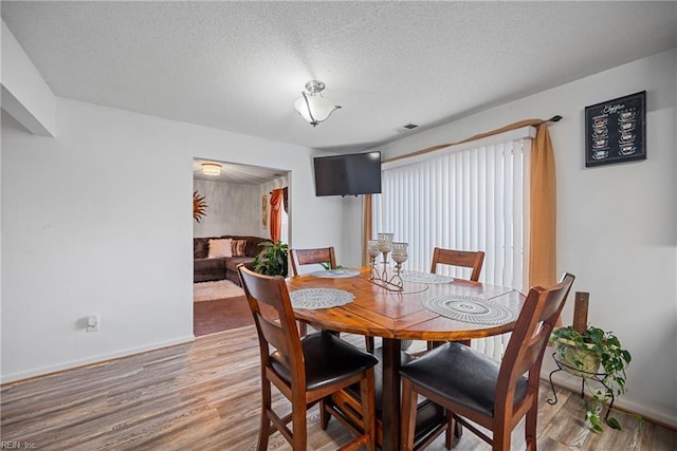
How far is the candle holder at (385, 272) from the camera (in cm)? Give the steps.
Opposite edges: (387, 232), (388, 290)
Physical size ~ 36.3 cm
Apparent size = sqrt((388 - 387)**2 + (290 - 232)**2) = 58 px
Focal length ~ 270 px
Distance = focal length * physical size / apparent size = 270 * 36.3 / 58 = 169.0 cm
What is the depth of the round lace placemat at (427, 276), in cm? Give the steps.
Opposite edges: (401, 275), (453, 280)
Physical size ~ 35.7 cm
Apparent size = sqrt((453 - 401)**2 + (280 - 275)**2) = 52 px
Distance = focal length * physical size / apparent size = 270 * 35.7 / 52 = 185.4 cm
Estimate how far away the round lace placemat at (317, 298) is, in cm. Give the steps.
Opposite edges: (290, 299), (354, 297)
Physical size ~ 32.0 cm
Apparent size = sqrt((354 - 290)**2 + (299 - 297)**2) = 64 px
Distance = focal length * physical size / apparent size = 270 * 32.0 / 64 = 135.0 cm
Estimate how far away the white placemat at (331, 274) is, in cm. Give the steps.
Opposite edges: (309, 273), (359, 273)
Physical size ~ 37.6 cm
Apparent size = 359 - 309 = 50 px
Distance = focal length * physical size / apparent size = 270 * 37.6 / 50 = 203.0 cm
